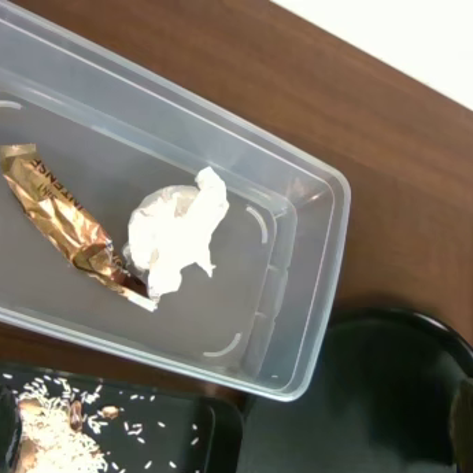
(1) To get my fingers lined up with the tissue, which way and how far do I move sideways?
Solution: Left by 1.9 in
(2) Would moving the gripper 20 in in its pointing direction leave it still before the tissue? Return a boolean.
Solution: False
